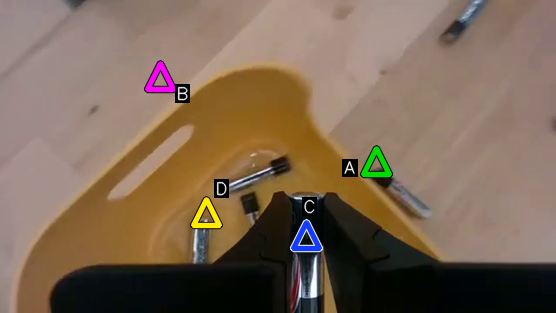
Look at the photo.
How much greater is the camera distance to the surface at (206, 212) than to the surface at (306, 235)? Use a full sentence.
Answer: The distance from the camera to the surface at (206, 212) exceeds that to the surface at (306, 235) by 87 millimetres.
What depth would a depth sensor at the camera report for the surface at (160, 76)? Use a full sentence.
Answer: The distance between the camera and the surface at (160, 76) comes out to 190 millimetres.
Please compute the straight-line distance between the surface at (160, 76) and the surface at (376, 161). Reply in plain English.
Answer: Straight-line distance, the surface at (160, 76) to the surface at (376, 161): 159 millimetres.
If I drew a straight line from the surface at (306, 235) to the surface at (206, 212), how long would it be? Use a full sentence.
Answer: A string stretched from the surface at (306, 235) to the surface at (206, 212) would measure 104 millimetres.
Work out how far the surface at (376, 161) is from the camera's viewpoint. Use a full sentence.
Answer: The camera sees the surface at (376, 161) at a depth of 195 millimetres.
